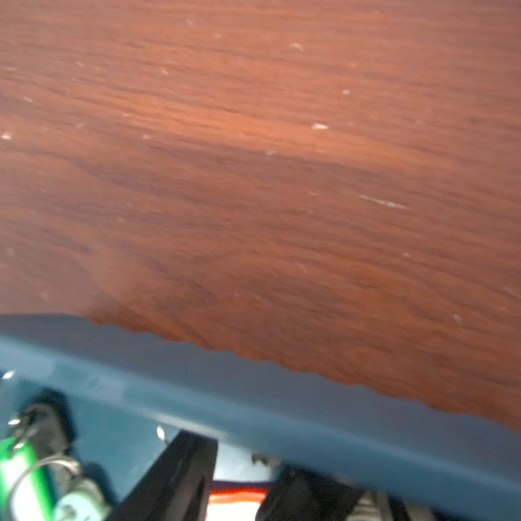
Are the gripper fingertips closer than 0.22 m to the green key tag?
yes

